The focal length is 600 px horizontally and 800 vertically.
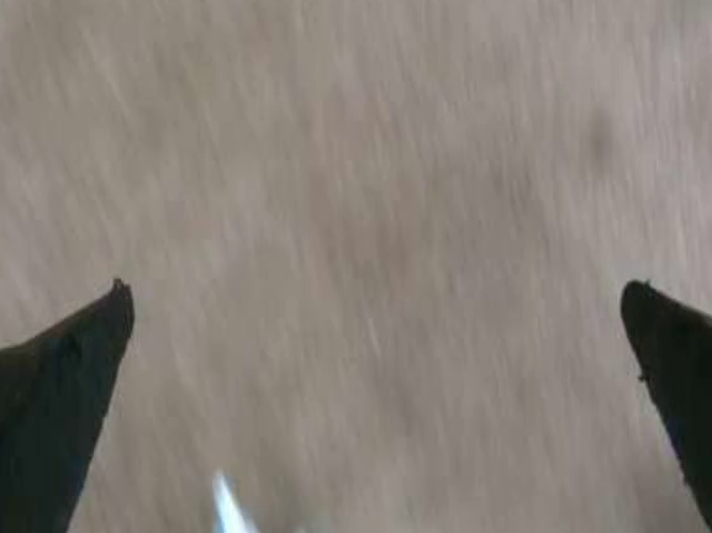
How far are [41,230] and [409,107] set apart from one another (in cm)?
20.8

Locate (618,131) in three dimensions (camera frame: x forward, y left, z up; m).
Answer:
(0.335, -0.143, 0.055)

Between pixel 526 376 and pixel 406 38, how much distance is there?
15.6cm

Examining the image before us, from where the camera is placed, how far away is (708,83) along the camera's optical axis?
1.121 feet

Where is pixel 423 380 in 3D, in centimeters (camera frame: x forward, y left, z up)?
(30.4, -3.4, -4.4)

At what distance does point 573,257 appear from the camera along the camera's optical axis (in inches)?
12.55

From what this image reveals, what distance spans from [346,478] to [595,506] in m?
0.12

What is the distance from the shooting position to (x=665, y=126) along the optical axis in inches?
13.22

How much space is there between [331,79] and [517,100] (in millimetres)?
104

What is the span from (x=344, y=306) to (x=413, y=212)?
2.11 inches

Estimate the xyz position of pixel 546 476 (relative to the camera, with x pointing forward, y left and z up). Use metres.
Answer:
(0.293, -0.093, -0.077)

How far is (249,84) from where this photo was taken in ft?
1.12

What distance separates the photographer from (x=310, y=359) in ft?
1.00

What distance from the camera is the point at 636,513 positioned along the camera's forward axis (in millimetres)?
289

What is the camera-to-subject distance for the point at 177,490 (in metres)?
0.29

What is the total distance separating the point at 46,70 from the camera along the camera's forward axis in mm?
344

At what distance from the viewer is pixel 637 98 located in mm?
340

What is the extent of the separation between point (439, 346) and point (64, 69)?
0.799 feet
